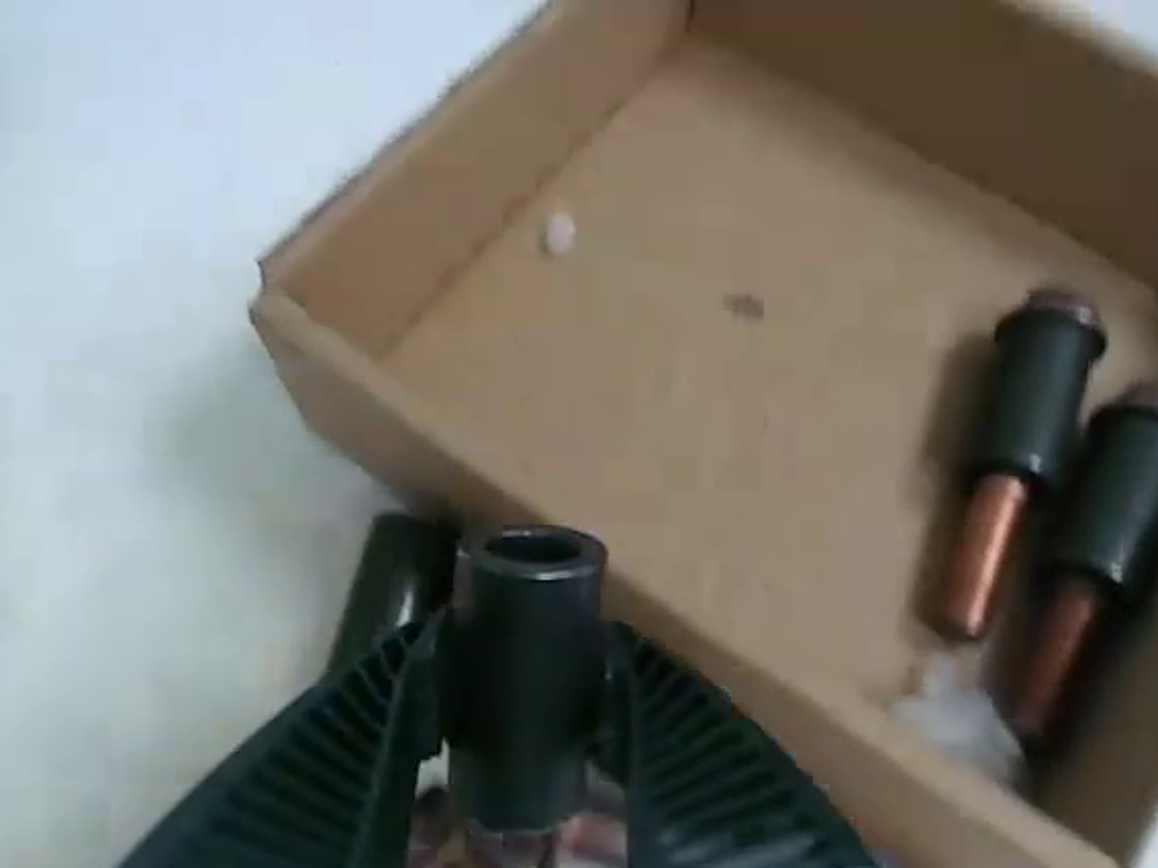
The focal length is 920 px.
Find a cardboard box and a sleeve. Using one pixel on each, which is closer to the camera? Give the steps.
Cardboard box: pixel (476, 166), depth ≈ 19.6 cm
Sleeve: pixel (529, 615), depth ≈ 11.2 cm
Depths: 11.2 < 19.6
Answer: sleeve
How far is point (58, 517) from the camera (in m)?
0.190
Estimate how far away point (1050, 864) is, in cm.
11.9
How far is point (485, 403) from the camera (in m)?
0.197
